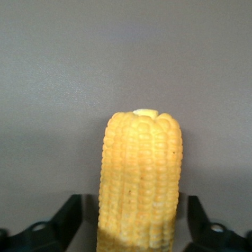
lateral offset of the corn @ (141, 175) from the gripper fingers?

right 5 mm

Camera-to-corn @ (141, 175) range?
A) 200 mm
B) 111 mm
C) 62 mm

B) 111 mm

